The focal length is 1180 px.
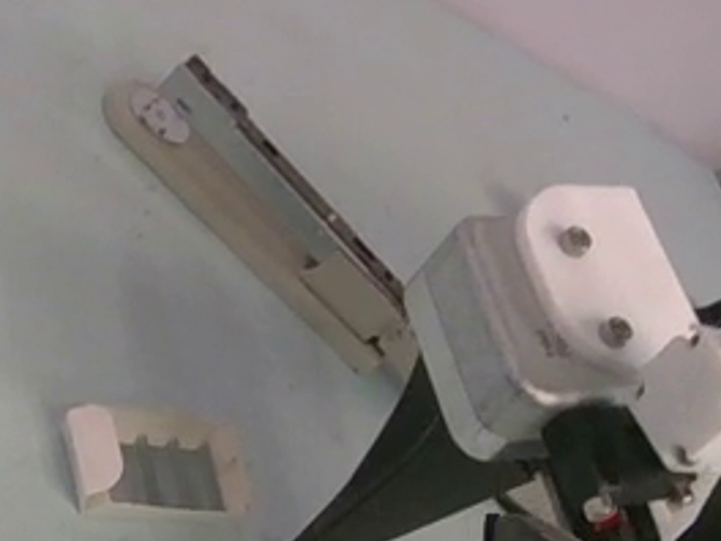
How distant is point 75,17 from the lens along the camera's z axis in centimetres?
48.7

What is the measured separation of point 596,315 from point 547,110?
0.627 metres

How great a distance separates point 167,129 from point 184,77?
0.073 ft

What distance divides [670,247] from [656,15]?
6.55 inches

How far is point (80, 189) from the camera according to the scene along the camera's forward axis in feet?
1.388

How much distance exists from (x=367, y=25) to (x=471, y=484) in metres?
0.420

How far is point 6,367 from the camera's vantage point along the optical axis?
345 mm

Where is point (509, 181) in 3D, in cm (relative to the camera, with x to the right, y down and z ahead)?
(8.2, -4.9, 70.8)

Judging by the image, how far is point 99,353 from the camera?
37.7 centimetres

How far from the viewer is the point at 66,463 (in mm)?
340

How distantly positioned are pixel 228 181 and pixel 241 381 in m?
0.089

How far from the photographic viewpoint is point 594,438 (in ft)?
0.690

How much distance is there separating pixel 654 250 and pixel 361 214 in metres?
0.333

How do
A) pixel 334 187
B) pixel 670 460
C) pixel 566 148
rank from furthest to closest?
1. pixel 566 148
2. pixel 334 187
3. pixel 670 460

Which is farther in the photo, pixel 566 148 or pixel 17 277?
pixel 566 148

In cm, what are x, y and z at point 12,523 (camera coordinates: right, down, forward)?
(-9.7, 7.0, 31.2)

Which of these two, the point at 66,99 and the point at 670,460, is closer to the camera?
the point at 670,460

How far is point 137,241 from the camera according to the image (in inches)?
16.87

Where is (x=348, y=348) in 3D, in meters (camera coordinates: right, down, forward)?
(-0.007, 0.032, 0.477)

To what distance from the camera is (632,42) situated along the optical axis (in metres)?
0.896

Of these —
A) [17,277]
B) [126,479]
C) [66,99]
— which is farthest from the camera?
[66,99]

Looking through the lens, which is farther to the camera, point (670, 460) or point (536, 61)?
point (536, 61)

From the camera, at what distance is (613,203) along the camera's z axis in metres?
0.234
